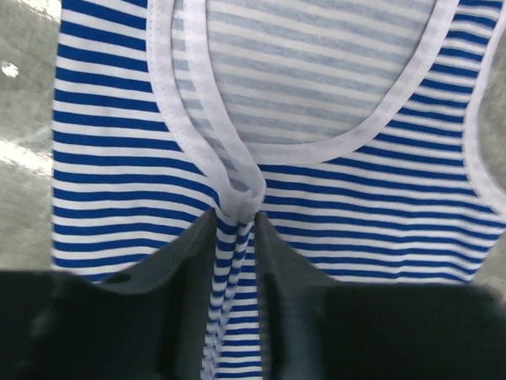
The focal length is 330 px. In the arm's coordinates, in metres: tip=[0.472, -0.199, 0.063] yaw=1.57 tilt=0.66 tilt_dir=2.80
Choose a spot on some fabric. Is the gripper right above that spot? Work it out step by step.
Fabric: at (175, 115)
Spot straight below the gripper: (224, 201)
Error right in the picture ≈ -0.023 m
Error up in the picture ≈ 0.043 m
Picture right, in the arm's axes = (cos(yaw), sin(yaw)) = (cos(1.57), sin(1.57)) = (0.001, 1.000)
Picture up, in the arm's axes = (-sin(yaw), cos(yaw)) = (-1.000, 0.001)
Move = error right × picture right + error up × picture up = -0.023 × (0.001, 1.000) + 0.043 × (-1.000, 0.001) = (-0.043, -0.023) m
Target = tip + move = (0.472, -0.199) + (-0.043, -0.023) = (0.429, -0.222) m
Distance to move = √((-0.043)² + (-0.023)²) = 0.049 m
Lined up (within 0.02 m)? 0.049 ≥ 0.02, so no
